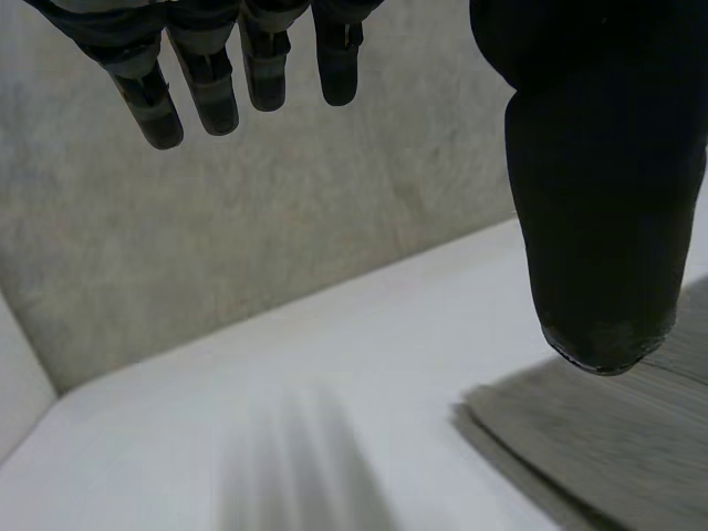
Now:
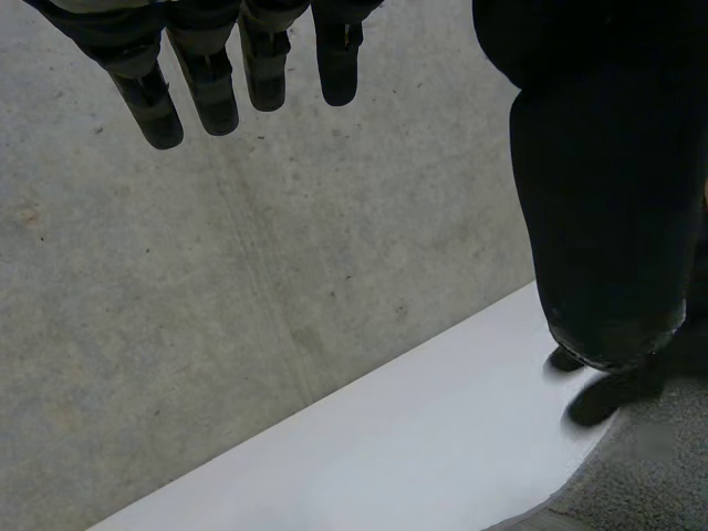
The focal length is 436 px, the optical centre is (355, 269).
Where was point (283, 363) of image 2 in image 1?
[383, 214]
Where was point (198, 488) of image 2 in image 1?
[303, 309]
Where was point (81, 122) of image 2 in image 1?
out of view
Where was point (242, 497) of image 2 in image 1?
[345, 313]
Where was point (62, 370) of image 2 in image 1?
[191, 192]
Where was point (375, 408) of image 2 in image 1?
[473, 257]
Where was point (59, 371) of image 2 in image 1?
[188, 192]
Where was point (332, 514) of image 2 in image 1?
[433, 319]
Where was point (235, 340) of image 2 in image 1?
[340, 185]
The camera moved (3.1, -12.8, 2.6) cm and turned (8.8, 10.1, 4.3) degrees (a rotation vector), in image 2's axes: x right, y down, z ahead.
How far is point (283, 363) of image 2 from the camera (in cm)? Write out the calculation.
Match in image 1: (383, 214)
Lens distortion: small
With the camera's turn undone = (383, 214) rotated by (-8.8, -10.1, -4.3) degrees = (304, 282)
Disparity in y = 282 - 363 = -81 px
Pixels from centre = 282 - 269 = 13 px
Depth = (focal length * move down - pixels from centre * move ahead) / disparity = (436 * (-12.8) - 13 * 2.6) / (-81) = (-5580.8 - 33.8) / (-81) = -5614.6 / (-81) = 69.3 cm
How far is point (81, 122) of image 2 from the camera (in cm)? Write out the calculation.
Match in image 1: out of view, so can't triangulate
Estimated depth ~ 56.7 cm
